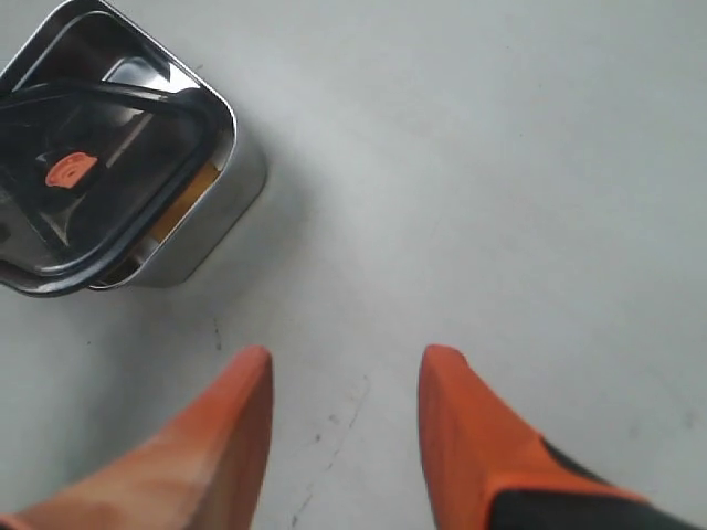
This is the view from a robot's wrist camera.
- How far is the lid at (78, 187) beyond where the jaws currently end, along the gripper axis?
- ~24.0 centimeters
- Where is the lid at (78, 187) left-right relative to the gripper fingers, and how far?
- Left: 17.0 centimeters
